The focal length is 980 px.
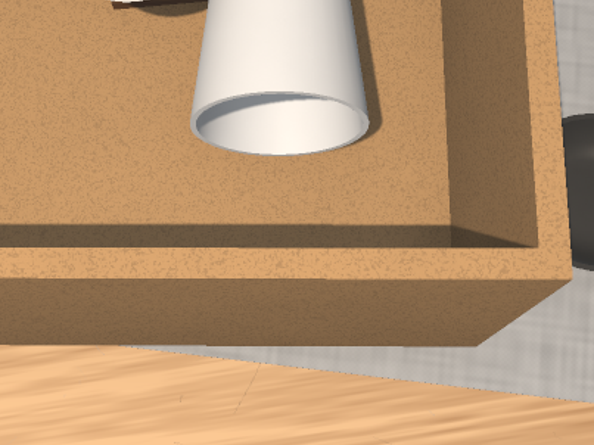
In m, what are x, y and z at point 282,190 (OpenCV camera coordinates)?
(-0.008, -0.017, 0.535)

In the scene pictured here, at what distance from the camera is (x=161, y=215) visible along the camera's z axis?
52.9 cm

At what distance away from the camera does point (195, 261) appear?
1.155 ft

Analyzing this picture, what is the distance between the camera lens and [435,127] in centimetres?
54.7

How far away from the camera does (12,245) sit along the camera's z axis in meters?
0.52

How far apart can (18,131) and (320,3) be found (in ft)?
0.61

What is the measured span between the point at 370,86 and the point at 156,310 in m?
0.21

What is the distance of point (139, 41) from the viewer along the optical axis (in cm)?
55.6

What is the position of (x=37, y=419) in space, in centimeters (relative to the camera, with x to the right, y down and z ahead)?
(-13.6, 10.3, 50.2)

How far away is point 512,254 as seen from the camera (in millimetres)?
356

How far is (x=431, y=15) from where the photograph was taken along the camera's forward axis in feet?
1.85

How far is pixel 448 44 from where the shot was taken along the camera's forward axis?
21.29 inches

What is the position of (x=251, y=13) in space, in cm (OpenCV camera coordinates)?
(-2.2, -10.0, 47.1)

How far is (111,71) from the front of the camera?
1.808 ft
